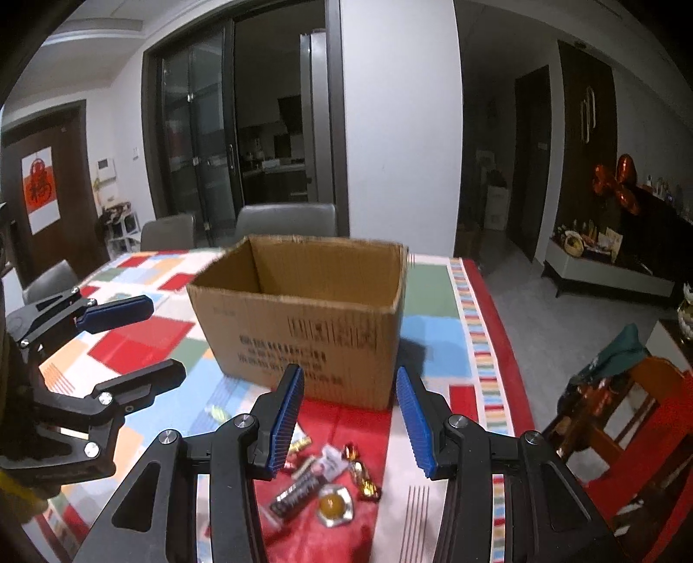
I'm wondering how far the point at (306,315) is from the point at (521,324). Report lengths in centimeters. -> 174.1
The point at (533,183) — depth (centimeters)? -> 218.0
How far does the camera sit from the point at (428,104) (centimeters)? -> 101.2
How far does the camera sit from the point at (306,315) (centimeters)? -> 22.9
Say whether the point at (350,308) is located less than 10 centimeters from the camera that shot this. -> No
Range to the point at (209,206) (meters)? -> 1.670
